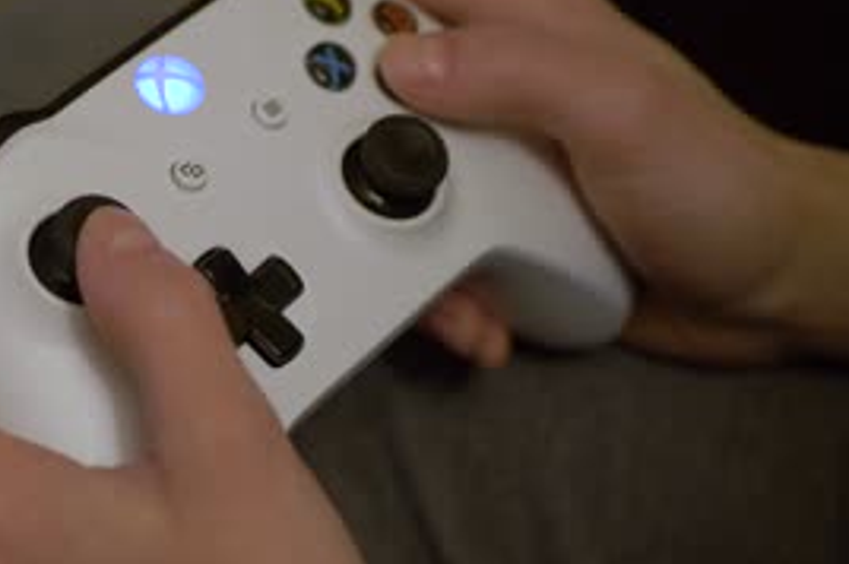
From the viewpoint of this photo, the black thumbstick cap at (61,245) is 16 inches away.
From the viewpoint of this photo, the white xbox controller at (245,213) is 17 inches away.
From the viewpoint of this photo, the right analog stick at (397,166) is 17 inches away.
